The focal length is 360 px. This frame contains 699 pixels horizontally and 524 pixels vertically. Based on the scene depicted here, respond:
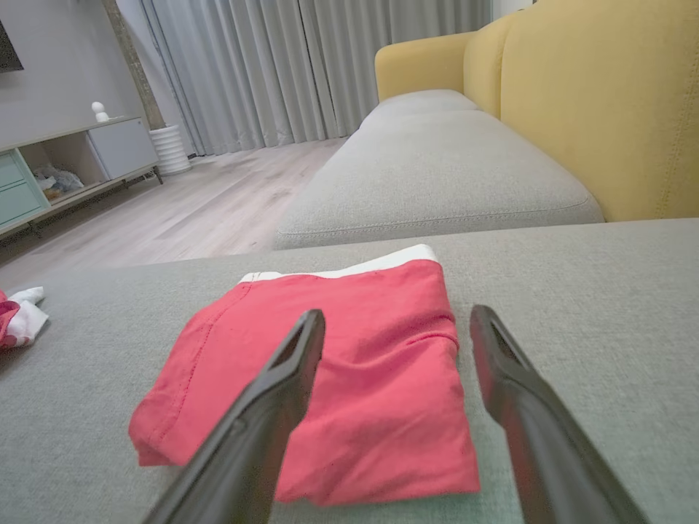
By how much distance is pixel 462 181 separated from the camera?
60.3cm

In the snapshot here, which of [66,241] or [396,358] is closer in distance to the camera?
[396,358]

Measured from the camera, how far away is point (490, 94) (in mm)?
1473

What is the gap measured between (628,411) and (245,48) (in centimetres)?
399.0

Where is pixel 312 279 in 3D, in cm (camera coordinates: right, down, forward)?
(-2.6, 1.3, 25.9)

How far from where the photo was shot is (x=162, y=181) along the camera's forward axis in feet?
9.773

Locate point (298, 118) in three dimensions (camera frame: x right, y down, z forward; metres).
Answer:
(-0.472, -1.365, 3.643)

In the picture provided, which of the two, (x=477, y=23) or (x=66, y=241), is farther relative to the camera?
(x=477, y=23)

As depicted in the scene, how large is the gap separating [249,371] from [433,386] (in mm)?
98

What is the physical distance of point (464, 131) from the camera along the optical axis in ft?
3.101

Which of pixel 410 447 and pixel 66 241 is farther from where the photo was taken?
pixel 66 241

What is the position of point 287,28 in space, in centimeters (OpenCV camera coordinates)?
(-52.7, -202.2, 332.6)

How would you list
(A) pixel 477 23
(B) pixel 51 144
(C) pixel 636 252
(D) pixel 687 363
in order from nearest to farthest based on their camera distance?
1. (D) pixel 687 363
2. (C) pixel 636 252
3. (B) pixel 51 144
4. (A) pixel 477 23

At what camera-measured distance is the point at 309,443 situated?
0.154 m

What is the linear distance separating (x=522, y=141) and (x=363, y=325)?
0.796 metres

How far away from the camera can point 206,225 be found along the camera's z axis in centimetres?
186.8

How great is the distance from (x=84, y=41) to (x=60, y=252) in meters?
1.840

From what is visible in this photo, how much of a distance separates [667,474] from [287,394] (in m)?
0.167

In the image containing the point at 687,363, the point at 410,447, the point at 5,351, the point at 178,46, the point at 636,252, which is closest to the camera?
the point at 410,447

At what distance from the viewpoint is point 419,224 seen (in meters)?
0.558

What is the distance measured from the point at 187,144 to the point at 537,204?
406.1cm

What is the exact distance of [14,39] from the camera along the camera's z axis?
2.360m

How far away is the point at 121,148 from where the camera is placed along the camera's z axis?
2.627 metres
